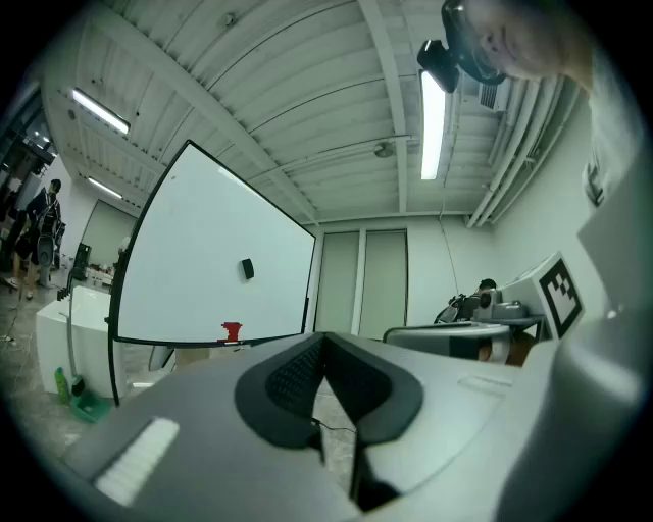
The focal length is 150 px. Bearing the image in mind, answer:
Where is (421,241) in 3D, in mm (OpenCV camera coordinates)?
(1400, -277, 2055)

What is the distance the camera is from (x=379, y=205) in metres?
2.367

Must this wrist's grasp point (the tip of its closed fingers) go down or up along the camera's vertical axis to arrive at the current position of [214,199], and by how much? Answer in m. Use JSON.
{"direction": "up", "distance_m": 0.327}

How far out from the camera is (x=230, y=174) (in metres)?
0.632

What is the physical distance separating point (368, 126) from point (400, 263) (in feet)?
6.034

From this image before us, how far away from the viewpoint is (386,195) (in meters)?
2.124

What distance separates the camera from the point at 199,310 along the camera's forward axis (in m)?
0.518

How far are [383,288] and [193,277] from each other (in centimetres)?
221.2

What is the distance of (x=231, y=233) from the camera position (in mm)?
664

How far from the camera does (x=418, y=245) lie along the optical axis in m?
2.059

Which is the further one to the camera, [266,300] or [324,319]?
[324,319]

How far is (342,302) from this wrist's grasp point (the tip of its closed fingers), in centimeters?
234.1

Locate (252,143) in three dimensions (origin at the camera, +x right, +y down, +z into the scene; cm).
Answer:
(-86.9, -136.8, 144.5)

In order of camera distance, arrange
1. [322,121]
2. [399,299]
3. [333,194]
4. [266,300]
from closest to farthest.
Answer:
[266,300]
[322,121]
[399,299]
[333,194]

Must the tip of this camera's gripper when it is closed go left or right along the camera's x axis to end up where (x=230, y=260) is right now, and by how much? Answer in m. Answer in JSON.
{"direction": "left", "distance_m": 0.466}

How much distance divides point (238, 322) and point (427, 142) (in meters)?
1.878

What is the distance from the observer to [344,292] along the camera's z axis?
94.27 inches

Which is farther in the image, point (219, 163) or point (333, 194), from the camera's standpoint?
point (333, 194)

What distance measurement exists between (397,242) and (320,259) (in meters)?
1.320

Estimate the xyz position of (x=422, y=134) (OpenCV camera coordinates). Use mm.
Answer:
(801, -1053, 947)

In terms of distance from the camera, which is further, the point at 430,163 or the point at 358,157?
the point at 358,157

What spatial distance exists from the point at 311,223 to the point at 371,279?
1524mm

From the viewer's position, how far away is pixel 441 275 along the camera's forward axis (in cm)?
180.5

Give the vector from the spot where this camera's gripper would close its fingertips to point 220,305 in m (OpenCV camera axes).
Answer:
(-0.492, 0.155, 0.498)

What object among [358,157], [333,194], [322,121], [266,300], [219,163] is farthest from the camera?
[333,194]

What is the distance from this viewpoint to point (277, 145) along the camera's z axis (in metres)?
1.532

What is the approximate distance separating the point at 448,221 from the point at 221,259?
9.011 ft
